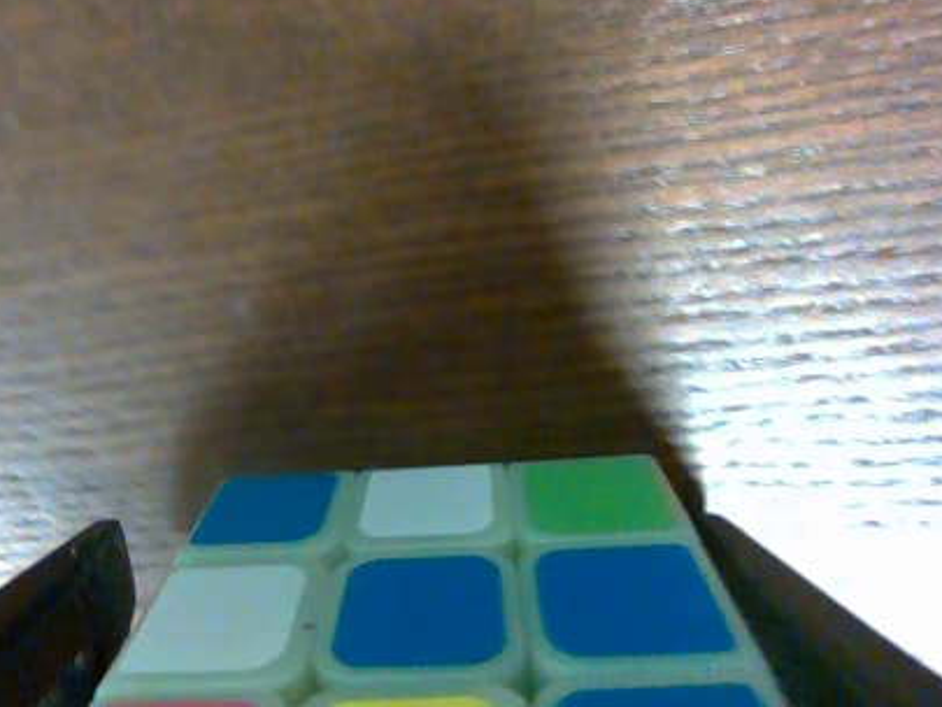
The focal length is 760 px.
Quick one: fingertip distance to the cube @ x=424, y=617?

2.5 centimeters

